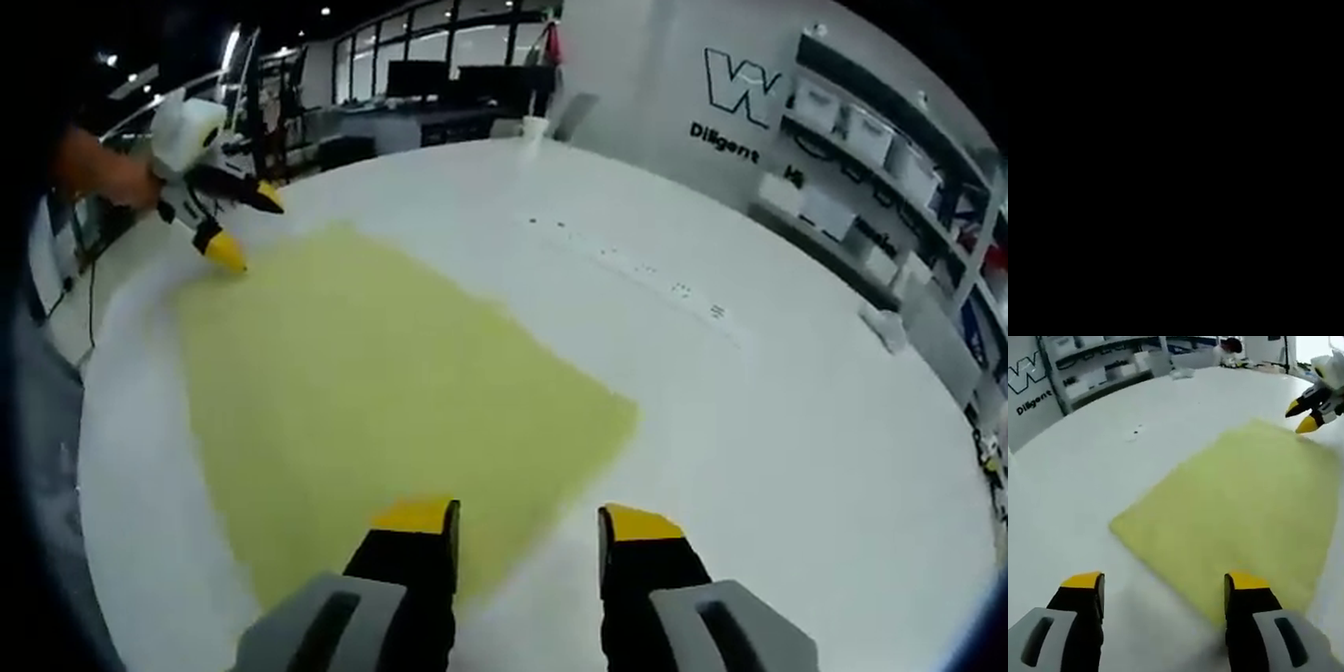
Which is the closer of the two, the white table located at (1065,492) or the flat pale-yellow garment located at (1241,508)?

the flat pale-yellow garment

Give an estimate of the distance between the flat pale-yellow garment located at (1241,508) and the white table located at (1065,492).

270 millimeters

Give me the direct distance from point (1224,461) to point (1267,516).

106 millimeters

Estimate the camera's range to point (1100,582).

89 millimeters

distance camera point (1161,561)

151 millimeters

